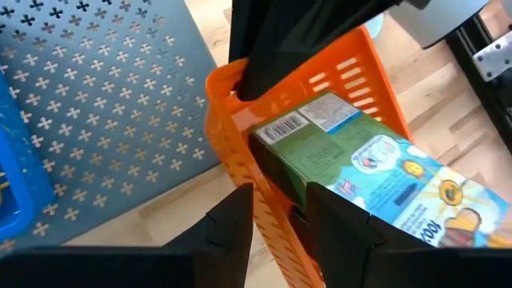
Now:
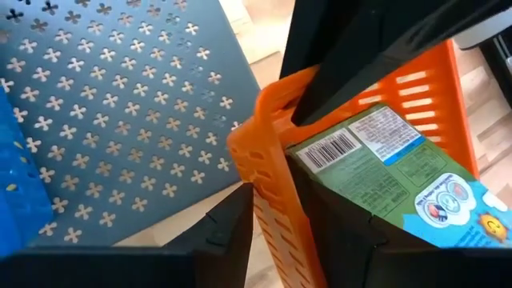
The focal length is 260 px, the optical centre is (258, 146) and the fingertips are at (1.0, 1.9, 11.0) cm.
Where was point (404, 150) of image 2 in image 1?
[344, 122]
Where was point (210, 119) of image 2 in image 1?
[185, 116]
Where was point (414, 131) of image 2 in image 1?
[352, 108]
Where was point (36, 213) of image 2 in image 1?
[41, 194]
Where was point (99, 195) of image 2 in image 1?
[93, 181]
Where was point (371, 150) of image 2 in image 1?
[317, 124]
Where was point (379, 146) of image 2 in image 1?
[323, 121]
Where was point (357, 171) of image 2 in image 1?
[304, 140]
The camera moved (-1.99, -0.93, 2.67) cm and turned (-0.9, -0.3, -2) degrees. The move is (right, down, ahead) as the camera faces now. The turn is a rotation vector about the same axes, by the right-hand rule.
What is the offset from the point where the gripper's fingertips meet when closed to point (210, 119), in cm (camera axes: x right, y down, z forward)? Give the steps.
Match in image 1: (185, 116)
Lens distortion: small
Corrected for the turn = (185, 116) rotated by (0.9, 0.3, 2) degrees = (187, 109)
Disparity in x = 187 - 210 = -23 px
Pixels from centre = 187 - 258 = -71 px
Depth = (focal length * move right - pixels from centre * move ahead) / disparity = (260 * (-1.99) - (-71) * 2.67) / (-23) = (-517.4 - (-189.57)) / (-23) = -327.83 / (-23) = 14.3 cm
Right of the camera = (x - centre x) * depth / focal length = (210 - 258) * 14.3 / 260 = -2.6 cm
Down from the camera = (y - centre y) * depth / focal length = (119 - 146) * 14.3 / 260 = -1.5 cm
Offset = (right, down, depth) - fingertips = (-2.6, -1.5, 14.3) - (1.0, 1.9, 11.0) = (-3.6, -3.4, 3.3) cm
Is that point where the fingertips would close? no
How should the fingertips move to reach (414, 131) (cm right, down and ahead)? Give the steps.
Match in image 1: (352, 108)
Lens distortion: small
Corrected for the turn = (352, 108) rotated by (0.9, 0.3, 2) degrees = (355, 107)
Disparity in x = 355 - 414 = -59 px
Pixels from centre = 355 - 258 = 97 px
Depth = (focal length * move right - pixels from centre * move ahead) / disparity = (260 * (-1.99) - 97 * 2.67) / (-59) = (-517.4 - 258.99) / (-59) = -776.39 / (-59) = 13.2 cm
Right of the camera = (x - centre x) * depth / focal length = (414 - 258) * 13.2 / 260 = 7.9 cm
Down from the camera = (y - centre y) * depth / focal length = (131 - 146) * 13.2 / 260 = -0.8 cm
Offset = (right, down, depth) - fingertips = (7.9, -0.8, 13.2) - (1.0, 1.9, 11.0) = (6.9, -2.7, 2.2) cm
Is that point where the fingertips would close? no
